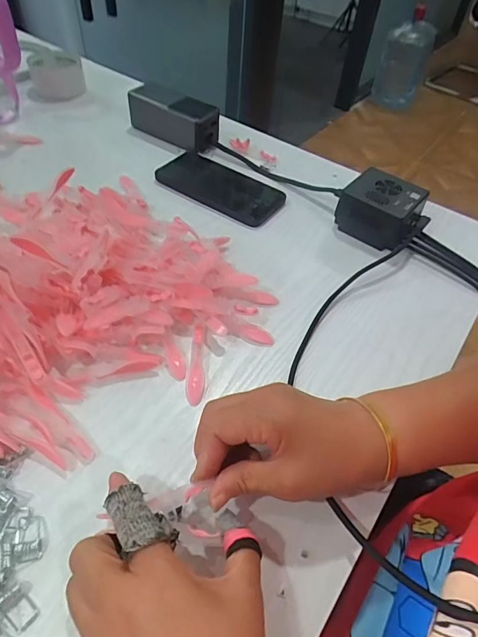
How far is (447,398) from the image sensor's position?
27.9 centimetres

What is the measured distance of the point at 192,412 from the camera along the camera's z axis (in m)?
0.330

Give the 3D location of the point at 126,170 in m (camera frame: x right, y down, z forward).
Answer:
(-0.146, -0.192, 0.548)

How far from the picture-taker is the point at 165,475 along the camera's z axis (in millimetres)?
296

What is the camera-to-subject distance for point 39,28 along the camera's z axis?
1.784 metres

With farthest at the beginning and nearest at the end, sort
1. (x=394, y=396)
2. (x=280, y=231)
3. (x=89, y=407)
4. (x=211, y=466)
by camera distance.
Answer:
(x=280, y=231)
(x=89, y=407)
(x=394, y=396)
(x=211, y=466)

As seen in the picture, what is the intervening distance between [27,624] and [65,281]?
248 mm

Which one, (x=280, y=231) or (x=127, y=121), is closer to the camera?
(x=280, y=231)

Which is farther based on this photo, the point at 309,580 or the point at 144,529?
the point at 309,580

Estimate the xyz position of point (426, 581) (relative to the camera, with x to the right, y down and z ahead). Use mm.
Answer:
(118, 165, 264)

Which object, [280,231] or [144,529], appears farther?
[280,231]

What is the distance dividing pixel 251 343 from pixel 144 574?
206mm

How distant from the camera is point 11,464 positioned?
0.293 m

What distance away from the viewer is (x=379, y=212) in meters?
0.454

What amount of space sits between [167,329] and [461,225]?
410 mm

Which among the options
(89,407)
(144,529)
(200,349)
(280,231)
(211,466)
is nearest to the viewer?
(144,529)

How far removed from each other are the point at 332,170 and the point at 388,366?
0.344 m

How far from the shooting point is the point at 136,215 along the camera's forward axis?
45.4cm

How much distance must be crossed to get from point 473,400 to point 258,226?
29.6 centimetres

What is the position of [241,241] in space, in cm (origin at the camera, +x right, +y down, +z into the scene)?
(0.3, -8.7, 47.3)

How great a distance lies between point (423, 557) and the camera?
27.8 centimetres

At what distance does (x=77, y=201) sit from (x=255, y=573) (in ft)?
1.371

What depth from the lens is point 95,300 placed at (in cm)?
34.9
